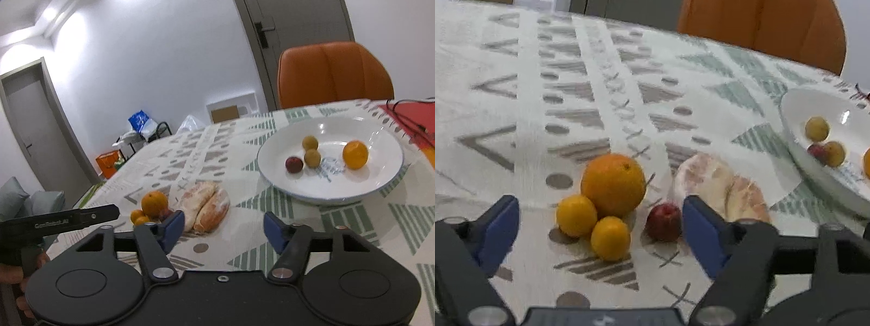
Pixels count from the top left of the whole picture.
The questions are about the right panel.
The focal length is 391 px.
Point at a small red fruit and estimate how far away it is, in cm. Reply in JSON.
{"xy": [663, 222], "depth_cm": 22.9}
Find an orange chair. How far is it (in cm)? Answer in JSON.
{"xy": [762, 7], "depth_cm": 82.3}
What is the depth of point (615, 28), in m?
0.52
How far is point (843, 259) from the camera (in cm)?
7.9
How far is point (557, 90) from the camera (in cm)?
35.0
